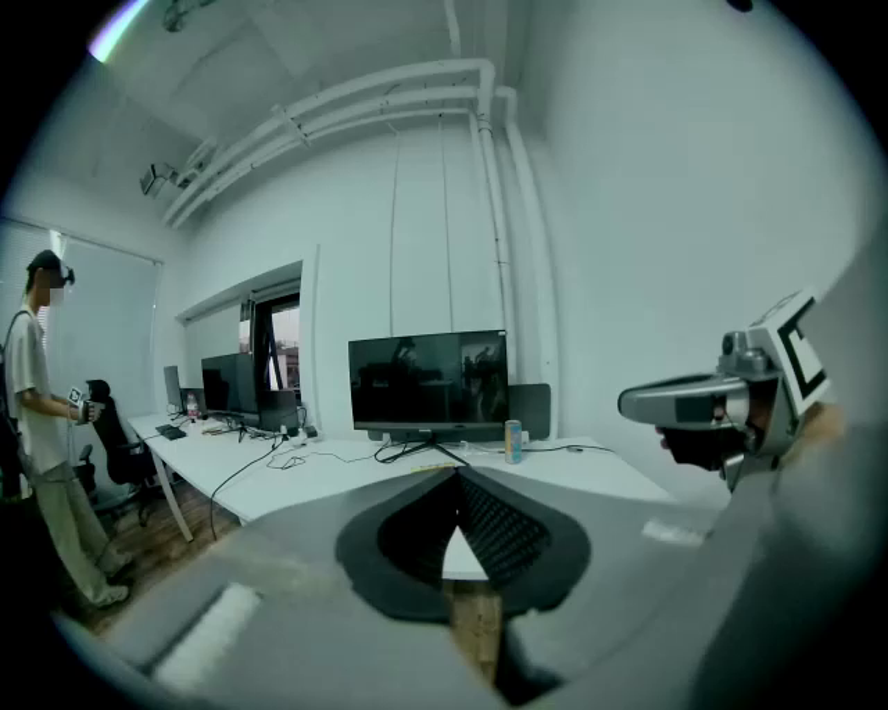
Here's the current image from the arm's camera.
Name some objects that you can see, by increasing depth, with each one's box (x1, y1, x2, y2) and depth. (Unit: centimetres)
- blue beverage can: [505, 420, 522, 463]; 64.2 cm
- black computer monitor: [350, 331, 509, 433]; 74.1 cm
- black computer monitor: [258, 390, 307, 433]; 93.8 cm

